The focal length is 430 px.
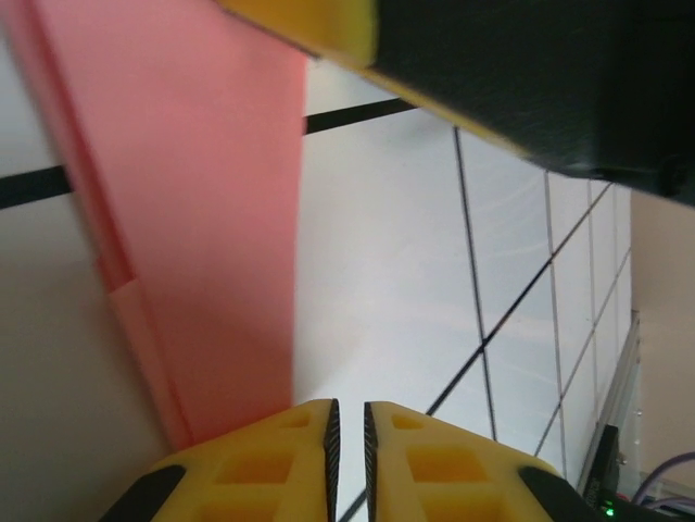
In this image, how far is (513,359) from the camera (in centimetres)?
20.8

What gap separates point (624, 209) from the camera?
437 mm

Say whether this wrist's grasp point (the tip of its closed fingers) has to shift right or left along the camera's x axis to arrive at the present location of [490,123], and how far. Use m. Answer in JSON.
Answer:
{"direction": "right", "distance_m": 0.018}

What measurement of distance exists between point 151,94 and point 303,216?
40mm

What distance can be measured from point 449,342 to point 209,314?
10.0cm

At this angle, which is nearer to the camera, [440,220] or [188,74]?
[188,74]

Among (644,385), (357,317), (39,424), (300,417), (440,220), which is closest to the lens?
(39,424)

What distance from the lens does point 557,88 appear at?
55 mm

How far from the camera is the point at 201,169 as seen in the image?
0.079 m

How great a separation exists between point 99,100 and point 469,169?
5.07 inches

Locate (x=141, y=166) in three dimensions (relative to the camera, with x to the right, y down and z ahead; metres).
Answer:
(-0.034, -0.016, 0.071)

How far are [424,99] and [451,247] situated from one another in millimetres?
98

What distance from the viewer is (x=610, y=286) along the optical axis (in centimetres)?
39.9

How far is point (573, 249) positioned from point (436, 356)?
189mm

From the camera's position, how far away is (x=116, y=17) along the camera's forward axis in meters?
0.066

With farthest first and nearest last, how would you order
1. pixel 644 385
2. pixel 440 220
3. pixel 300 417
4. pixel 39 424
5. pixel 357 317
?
1. pixel 644 385
2. pixel 440 220
3. pixel 357 317
4. pixel 300 417
5. pixel 39 424

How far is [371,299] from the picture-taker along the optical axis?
12.0 centimetres

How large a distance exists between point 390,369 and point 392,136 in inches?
2.69

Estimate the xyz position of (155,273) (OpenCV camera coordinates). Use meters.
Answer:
(-0.033, 0.002, 0.074)

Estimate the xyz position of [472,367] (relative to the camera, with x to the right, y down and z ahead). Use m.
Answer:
(0.051, 0.042, 0.173)

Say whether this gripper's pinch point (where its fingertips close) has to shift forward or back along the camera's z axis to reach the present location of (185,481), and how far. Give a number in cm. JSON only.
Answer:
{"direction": "back", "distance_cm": 3.3}

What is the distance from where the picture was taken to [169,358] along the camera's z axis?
0.251ft

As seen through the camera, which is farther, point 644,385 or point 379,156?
point 644,385

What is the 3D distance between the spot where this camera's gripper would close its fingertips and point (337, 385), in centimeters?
1.8

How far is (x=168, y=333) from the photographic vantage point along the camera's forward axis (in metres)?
0.076

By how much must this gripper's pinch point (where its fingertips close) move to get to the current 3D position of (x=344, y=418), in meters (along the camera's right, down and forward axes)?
(-0.002, 0.007, 0.020)

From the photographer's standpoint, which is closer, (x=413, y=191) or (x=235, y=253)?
(x=235, y=253)
